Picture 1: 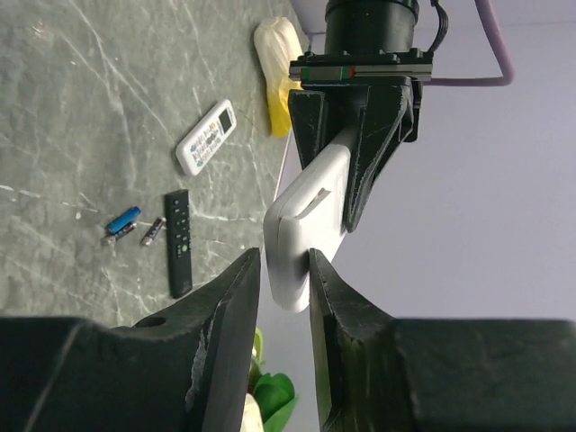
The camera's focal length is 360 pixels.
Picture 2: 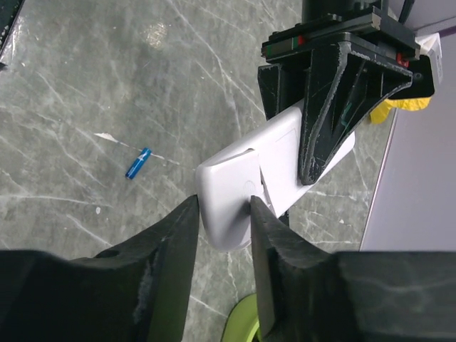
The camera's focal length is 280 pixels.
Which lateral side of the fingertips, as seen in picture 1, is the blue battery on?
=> left
